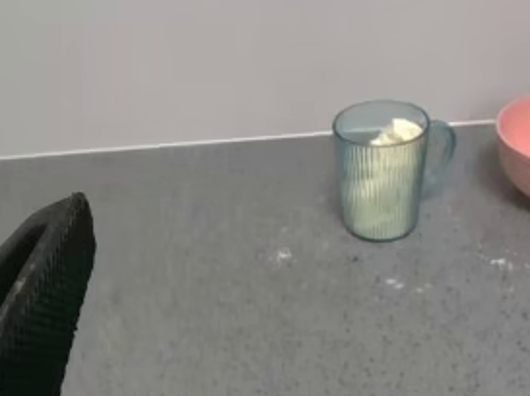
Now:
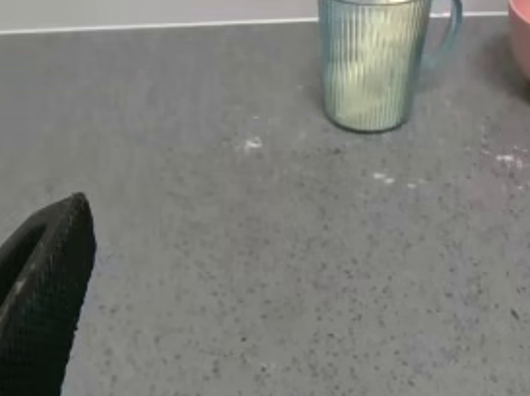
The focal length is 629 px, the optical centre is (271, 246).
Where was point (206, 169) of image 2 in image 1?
[246, 279]
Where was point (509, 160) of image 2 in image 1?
[502, 263]
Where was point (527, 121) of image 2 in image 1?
[517, 226]
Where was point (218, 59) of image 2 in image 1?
[250, 173]
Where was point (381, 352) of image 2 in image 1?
out of view
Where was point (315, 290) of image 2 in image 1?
[340, 386]
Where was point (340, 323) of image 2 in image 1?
out of view
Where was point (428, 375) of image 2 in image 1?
out of view
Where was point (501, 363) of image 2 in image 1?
out of view
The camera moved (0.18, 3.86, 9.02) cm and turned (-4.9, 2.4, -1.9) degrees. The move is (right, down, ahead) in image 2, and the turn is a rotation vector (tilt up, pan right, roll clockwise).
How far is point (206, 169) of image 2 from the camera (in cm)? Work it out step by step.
Match in image 1: (246, 279)
Lens distortion: small
With the camera's turn undone = (246, 279) rotated by (4.9, -2.4, 1.9) degrees = (219, 224)
Disparity in y = 224 - 169 = 55 px
Pixels from centre = 224 - 246 = -22 px
Depth = (focal length * move down - pixels from centre * move ahead) / disparity = (629 * 3.86 - (-22) * 9.02) / 55 = (2427.94 - (-198.44)) / 55 = 2626.38 / 55 = 47.8 cm
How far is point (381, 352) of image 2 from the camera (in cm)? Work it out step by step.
Match in image 1: out of view, so can't triangulate
Depth by eye ~ 34.5 cm
